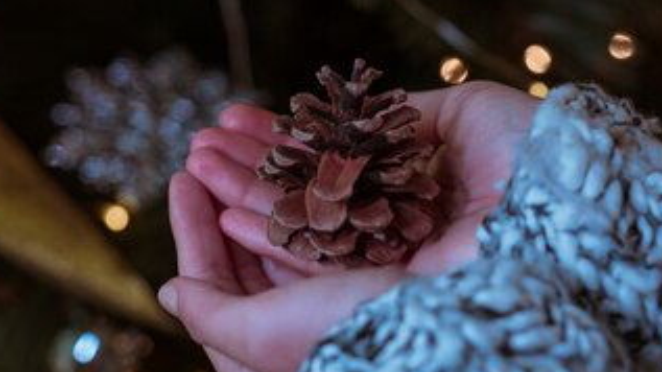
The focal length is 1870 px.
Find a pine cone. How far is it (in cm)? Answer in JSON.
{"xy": [351, 174], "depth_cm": 69.0}
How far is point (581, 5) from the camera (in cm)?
90.7
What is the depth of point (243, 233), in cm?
70.8
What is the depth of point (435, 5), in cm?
90.5
